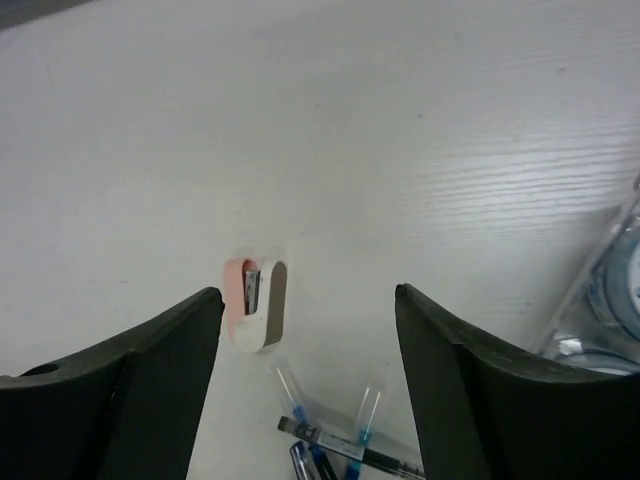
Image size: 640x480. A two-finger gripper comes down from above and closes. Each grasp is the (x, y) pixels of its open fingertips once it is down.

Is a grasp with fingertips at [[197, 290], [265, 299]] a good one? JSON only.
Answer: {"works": false, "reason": "finger_hits_object"}

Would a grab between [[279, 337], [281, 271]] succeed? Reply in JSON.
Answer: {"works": false, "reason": "too_narrow"}

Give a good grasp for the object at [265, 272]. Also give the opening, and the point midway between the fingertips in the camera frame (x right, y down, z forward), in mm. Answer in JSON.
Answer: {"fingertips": [[223, 301], [296, 305]], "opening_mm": 59, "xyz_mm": [-46, 44, 287]}

